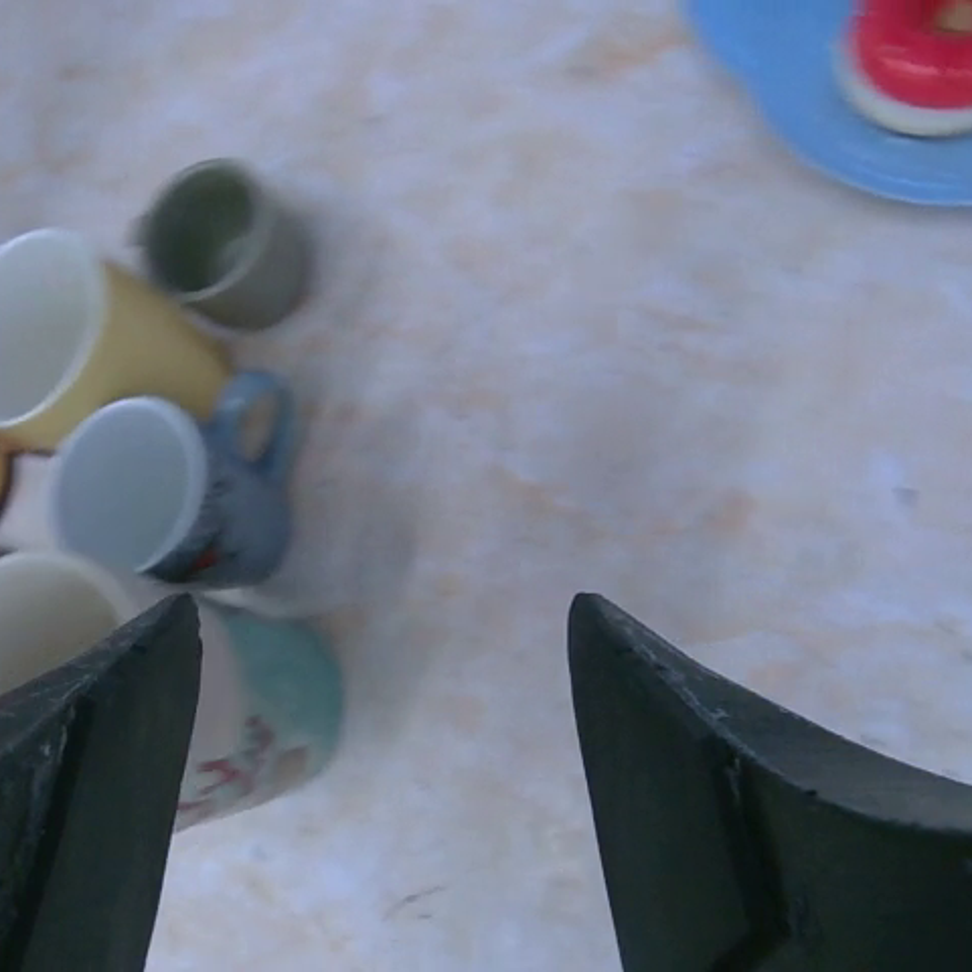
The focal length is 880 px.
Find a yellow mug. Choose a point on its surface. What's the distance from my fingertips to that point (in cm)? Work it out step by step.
Where the fingertips would meet: pixel (384, 613), depth ≈ 14.9 cm
Yellow mug: pixel (17, 345), depth ≈ 36.6 cm
Ahead = object depth - fingertip depth = 36.6 - 14.9 = 21.7 cm
Right of the fingertips ≈ -16.0 cm
Down from the fingertips ≈ -8.2 cm
Straight-line distance = √(ahead² + right² + down²) = √(21.7² + (-16.0)² + (-8.2)²) = 28.2 cm
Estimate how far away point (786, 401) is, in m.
0.318
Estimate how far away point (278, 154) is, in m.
0.435
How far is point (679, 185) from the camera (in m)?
0.352
